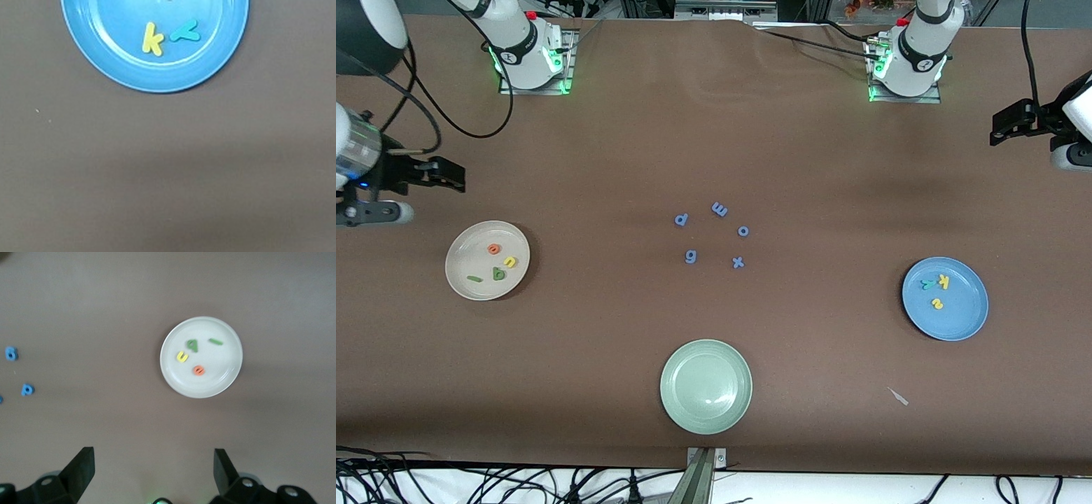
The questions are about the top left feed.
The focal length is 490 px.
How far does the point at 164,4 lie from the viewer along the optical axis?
55.3 centimetres

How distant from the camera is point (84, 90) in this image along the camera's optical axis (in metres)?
0.59

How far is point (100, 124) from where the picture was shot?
0.59 m

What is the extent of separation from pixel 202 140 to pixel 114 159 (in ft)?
0.36

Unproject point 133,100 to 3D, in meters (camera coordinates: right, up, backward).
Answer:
(-0.038, 0.028, -0.583)

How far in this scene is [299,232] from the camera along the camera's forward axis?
23.14 inches

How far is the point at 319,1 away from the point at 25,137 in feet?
1.23

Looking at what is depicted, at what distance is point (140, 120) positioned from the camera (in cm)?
58.6

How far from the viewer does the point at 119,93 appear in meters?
0.58

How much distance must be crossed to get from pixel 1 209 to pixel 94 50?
232 mm

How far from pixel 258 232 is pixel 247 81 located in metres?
0.19

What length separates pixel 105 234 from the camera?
2.023ft

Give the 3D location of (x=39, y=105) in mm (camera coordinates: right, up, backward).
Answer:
(-145, 21, -597)

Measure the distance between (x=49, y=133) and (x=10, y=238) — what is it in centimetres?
14.9

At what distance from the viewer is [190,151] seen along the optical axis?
1.921 feet

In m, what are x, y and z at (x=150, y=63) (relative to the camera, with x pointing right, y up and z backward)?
(-0.017, 0.069, -0.565)

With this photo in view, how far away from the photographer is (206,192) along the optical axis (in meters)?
0.59
